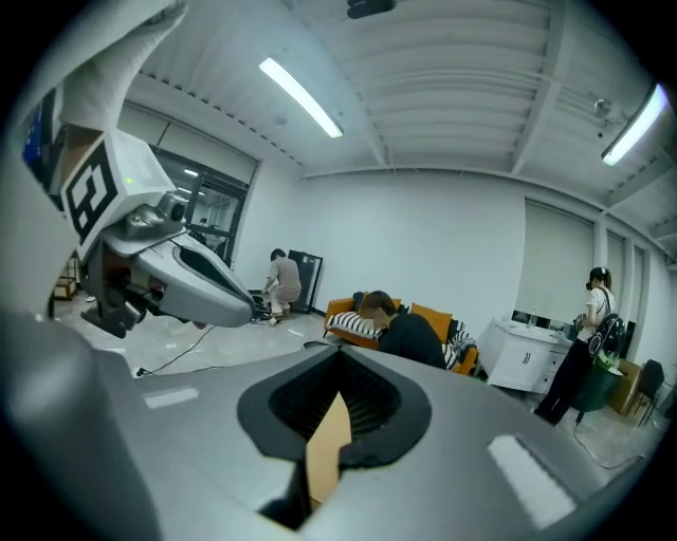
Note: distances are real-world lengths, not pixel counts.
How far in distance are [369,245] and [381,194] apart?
87.6 cm

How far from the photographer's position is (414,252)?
6.979 feet

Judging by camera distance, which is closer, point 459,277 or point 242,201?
point 459,277

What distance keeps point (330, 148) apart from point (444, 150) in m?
1.815

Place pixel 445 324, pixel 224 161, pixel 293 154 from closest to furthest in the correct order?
1. pixel 445 324
2. pixel 224 161
3. pixel 293 154

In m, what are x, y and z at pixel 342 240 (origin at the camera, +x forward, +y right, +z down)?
(2.663, -0.004, -0.468)

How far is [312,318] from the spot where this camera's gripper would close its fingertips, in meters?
2.594

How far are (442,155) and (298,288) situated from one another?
297.3 cm

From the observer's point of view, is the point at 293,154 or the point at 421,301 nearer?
the point at 421,301

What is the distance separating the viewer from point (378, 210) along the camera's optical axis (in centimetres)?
242.8

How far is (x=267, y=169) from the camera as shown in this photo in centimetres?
248.3

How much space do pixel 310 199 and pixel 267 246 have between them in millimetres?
1303

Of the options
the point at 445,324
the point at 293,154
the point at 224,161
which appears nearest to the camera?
the point at 445,324

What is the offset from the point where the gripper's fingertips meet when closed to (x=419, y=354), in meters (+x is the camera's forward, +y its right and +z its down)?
(0.715, 0.463, 0.461)

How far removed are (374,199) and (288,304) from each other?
7.048 ft

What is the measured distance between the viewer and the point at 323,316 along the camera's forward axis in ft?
8.873

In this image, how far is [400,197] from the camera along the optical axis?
2290mm

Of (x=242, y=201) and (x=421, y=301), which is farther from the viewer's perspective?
(x=242, y=201)

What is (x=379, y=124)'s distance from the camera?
1678mm

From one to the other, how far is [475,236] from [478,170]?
3.194ft

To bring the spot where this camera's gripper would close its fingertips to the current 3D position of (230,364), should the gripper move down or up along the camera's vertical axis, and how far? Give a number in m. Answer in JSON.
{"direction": "down", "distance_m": 0.723}

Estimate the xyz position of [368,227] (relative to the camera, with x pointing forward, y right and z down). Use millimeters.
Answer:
(2475, 418, -644)

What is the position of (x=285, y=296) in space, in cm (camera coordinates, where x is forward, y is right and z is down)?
(213.8, -80.4, 40.0)

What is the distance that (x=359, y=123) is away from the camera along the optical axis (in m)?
1.578

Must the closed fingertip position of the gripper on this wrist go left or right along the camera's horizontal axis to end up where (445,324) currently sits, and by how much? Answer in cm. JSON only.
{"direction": "right", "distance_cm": 126.4}

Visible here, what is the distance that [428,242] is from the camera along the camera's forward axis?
204.4cm

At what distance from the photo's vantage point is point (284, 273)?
2.114 metres
